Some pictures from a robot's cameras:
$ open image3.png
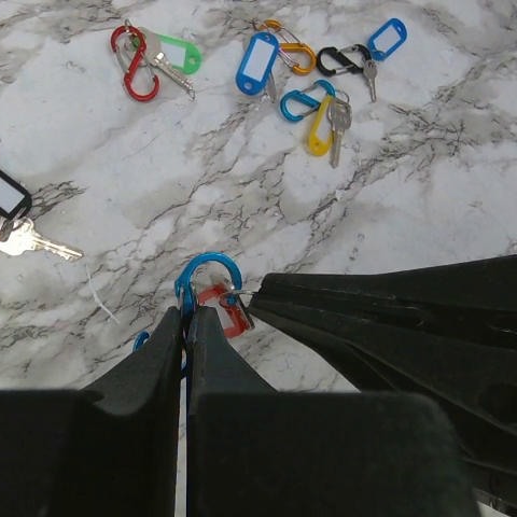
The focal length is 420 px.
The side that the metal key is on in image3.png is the right.
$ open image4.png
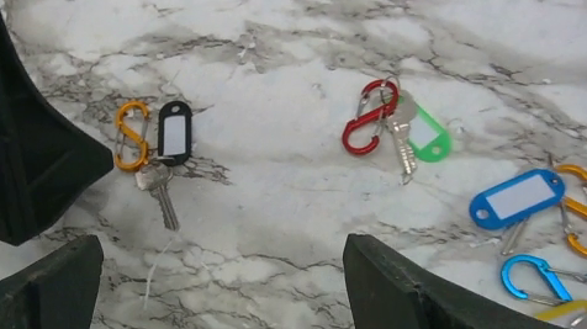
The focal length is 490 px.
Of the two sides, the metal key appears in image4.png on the left.
